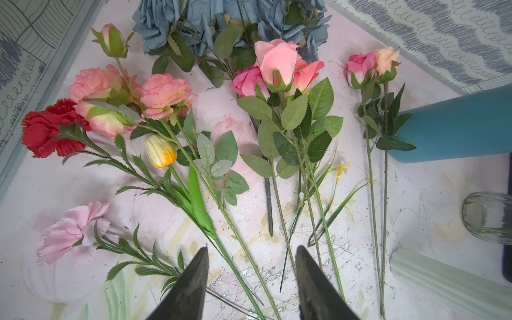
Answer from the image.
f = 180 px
Prompt: Which horizontal direction does the red carnation at pixel 40,123 take toward the small white vase at pixel 422,276 in this image, right or left?
A) right
B) left
Response: A

Prompt: which way should the gripper go, right or left, to line up with the yellow tulip at pixel 160,151?
A) left
B) right
Response: A

Prompt: Tell me whether the small white vase at pixel 422,276 needs to go down or up in the image to reach the red carnation at pixel 40,123.
A) up
B) down
Response: A

